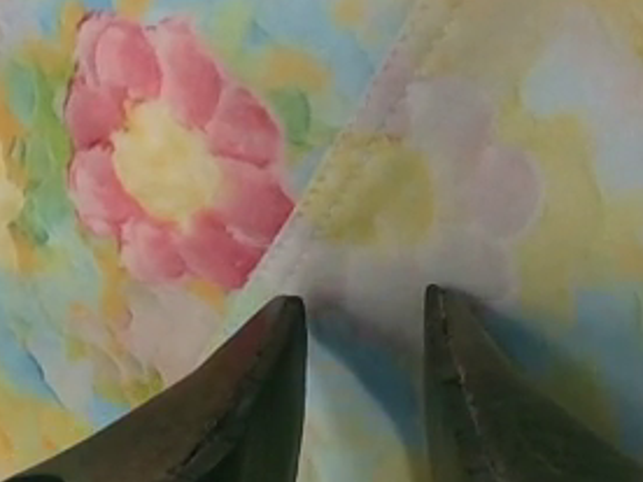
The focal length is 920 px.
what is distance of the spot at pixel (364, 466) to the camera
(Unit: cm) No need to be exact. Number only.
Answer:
16
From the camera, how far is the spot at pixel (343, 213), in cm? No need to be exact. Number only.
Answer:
14
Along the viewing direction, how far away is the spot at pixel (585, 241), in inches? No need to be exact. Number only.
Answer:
5
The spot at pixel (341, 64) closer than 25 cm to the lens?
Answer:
Yes
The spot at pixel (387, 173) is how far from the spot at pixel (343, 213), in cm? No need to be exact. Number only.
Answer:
1
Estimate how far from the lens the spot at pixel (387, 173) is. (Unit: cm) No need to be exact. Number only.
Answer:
13
